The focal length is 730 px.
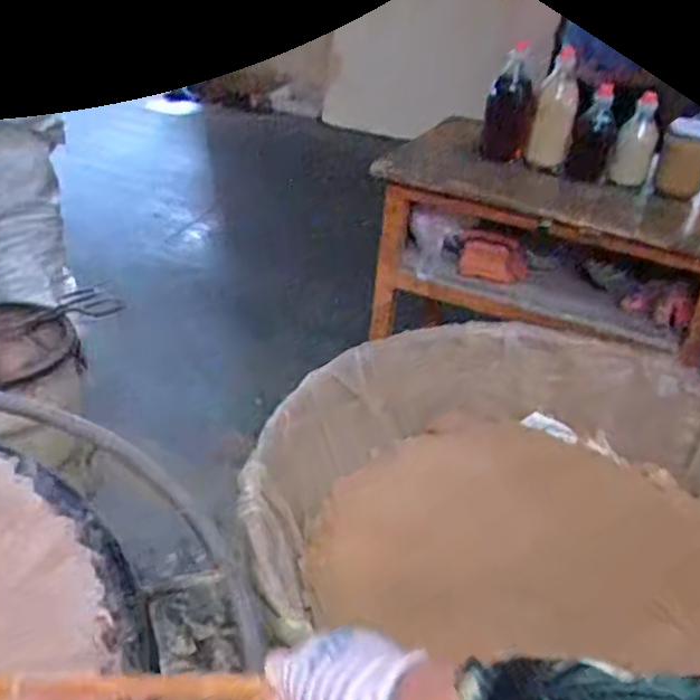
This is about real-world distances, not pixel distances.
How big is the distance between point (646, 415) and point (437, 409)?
329 mm

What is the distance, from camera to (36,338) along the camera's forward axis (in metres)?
1.195

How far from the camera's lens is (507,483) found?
1162mm

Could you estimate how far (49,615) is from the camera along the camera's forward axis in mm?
553

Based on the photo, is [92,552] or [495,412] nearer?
[92,552]

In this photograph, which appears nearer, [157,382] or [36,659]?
[36,659]

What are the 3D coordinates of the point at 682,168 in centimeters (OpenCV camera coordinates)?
(49.3, -27.0, 108.2)

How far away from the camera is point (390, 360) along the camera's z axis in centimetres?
113.8

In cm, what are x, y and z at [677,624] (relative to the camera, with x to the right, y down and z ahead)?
(45.2, 37.9, 101.1)

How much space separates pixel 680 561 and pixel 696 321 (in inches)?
14.37

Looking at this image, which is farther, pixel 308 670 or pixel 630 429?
pixel 630 429

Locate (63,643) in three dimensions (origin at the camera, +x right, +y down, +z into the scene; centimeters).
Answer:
(-20.7, 21.2, 53.1)

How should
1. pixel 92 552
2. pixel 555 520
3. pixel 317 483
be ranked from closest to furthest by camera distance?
pixel 92 552
pixel 317 483
pixel 555 520

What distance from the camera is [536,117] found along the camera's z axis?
1.214 metres

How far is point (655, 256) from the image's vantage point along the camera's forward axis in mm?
1167

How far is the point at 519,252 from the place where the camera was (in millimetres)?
1203

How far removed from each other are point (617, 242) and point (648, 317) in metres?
0.138

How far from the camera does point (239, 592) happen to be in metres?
0.615

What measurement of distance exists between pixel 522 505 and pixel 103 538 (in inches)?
28.25

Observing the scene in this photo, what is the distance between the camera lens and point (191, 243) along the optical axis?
9.510ft

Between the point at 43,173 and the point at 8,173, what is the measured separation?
99mm

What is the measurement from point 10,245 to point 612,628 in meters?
1.450

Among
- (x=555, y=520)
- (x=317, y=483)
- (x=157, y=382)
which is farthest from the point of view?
(x=157, y=382)
